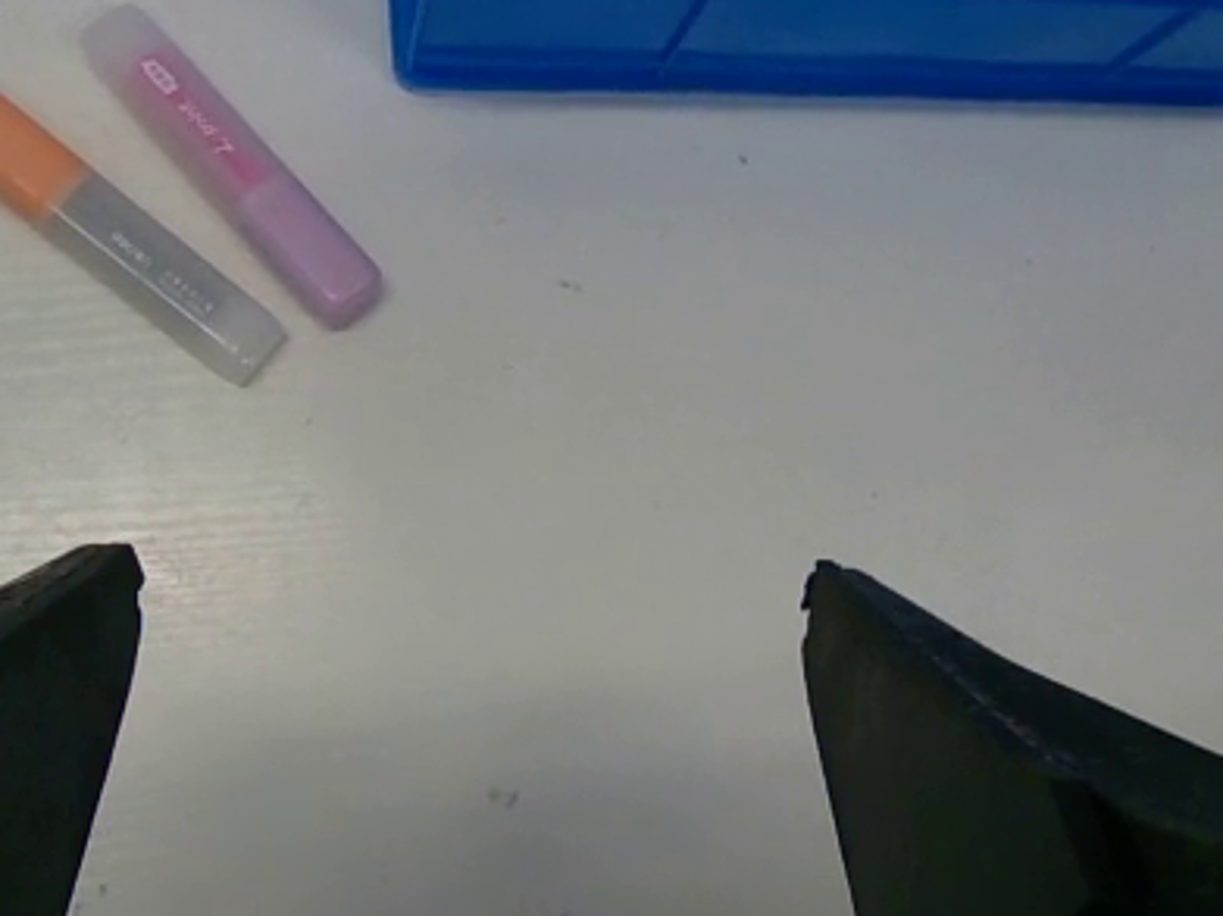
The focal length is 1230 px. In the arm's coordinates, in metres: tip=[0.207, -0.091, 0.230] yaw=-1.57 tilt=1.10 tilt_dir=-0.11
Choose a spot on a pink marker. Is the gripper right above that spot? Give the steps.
Pink marker: pixel (336, 279)
Spot straight below the gripper: (337, 652)
Offset right in the image: about -0.006 m
Offset up in the image: about 0.108 m
Image right, in the arm's axes = (cos(yaw), sin(yaw)) = (cos(-1.57), sin(-1.57)) = (0.001, -1.000)
Image up, in the arm's axes = (-sin(yaw), cos(yaw)) = (1.000, 0.001)
Move = offset right * image right + offset up * image up = -0.006 * (0.001, -1.000) + 0.108 * (1.000, 0.001) = (0.108, 0.006) m
Goal = tip + move = (0.207, -0.091) + (0.108, 0.006) = (0.315, -0.085) m
Distance to move = sqrt(0.108^2 + 0.006^2) = 0.108 m
Lined up (within 0.02 m)? 0.108 >= 0.02, so no
